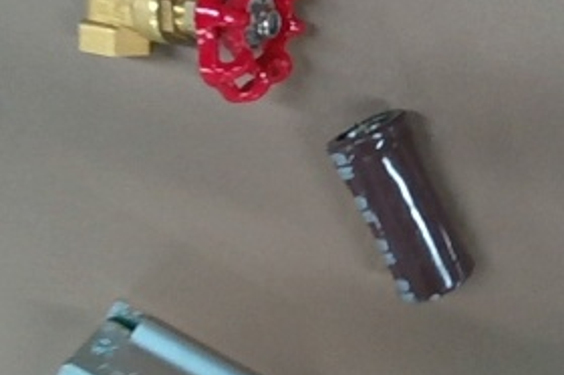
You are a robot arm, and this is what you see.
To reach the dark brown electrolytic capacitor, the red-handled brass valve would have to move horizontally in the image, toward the right.
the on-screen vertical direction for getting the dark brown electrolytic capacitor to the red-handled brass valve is up
